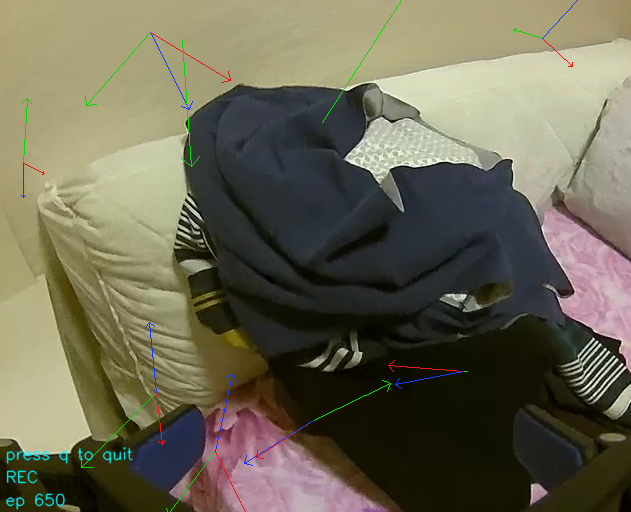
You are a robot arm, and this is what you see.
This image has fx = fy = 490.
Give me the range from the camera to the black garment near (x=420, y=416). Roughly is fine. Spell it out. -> forty-two centimetres
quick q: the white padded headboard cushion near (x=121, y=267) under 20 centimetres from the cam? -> nope
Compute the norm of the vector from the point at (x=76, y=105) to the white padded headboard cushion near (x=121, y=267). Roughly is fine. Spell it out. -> seventeen centimetres
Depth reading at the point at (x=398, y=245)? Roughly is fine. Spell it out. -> thirty-nine centimetres
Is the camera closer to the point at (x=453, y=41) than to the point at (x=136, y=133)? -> nope
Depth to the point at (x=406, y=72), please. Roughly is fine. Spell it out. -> sixty-seven centimetres
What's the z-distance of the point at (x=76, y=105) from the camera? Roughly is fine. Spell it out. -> forty-two centimetres
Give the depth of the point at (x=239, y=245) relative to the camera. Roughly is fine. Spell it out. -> forty-one centimetres
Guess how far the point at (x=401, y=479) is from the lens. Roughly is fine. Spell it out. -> forty-one centimetres
